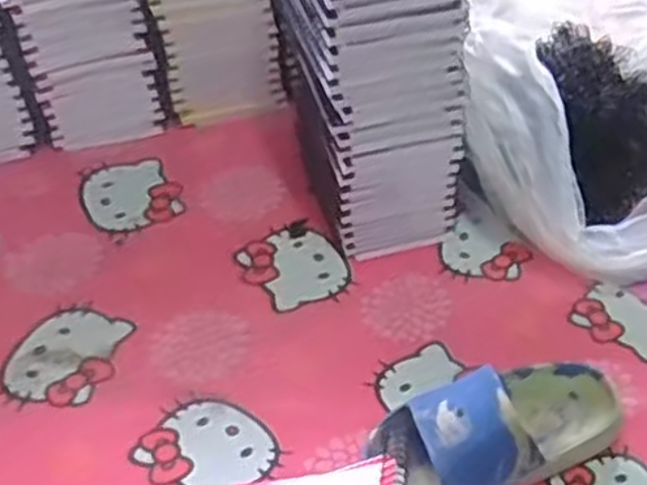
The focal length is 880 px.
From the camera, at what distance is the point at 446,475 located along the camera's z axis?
511 millimetres

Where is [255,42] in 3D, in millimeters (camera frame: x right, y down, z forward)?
(-51, -161, 767)

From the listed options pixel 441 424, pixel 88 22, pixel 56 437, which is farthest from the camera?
pixel 88 22

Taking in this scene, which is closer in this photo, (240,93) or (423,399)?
(423,399)

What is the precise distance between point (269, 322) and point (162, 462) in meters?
0.128

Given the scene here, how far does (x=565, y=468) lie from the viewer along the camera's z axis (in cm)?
53.1

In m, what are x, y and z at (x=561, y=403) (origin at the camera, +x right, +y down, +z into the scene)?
(0.159, 0.107, 0.565)

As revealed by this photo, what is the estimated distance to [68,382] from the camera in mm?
627

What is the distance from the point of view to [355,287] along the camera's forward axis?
0.666 metres

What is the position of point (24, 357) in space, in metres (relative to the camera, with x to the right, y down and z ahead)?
(-0.201, 0.082, 0.641)

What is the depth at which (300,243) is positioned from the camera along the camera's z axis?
0.702 m

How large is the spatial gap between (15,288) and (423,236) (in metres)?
0.300

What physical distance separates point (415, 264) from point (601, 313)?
5.85 inches

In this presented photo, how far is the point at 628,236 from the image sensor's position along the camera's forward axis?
0.638m

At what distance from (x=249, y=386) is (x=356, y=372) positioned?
7.3 cm

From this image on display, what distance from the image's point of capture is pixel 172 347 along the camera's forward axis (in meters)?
0.642

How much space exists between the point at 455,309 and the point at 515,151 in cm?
12.3

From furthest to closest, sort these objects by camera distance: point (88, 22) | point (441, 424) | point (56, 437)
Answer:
point (88, 22) > point (56, 437) > point (441, 424)

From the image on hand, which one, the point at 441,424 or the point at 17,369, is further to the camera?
the point at 17,369

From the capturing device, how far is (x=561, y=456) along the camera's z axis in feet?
1.736

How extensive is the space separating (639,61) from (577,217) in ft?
0.722

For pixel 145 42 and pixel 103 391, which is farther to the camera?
pixel 145 42

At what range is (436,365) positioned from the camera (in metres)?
0.610
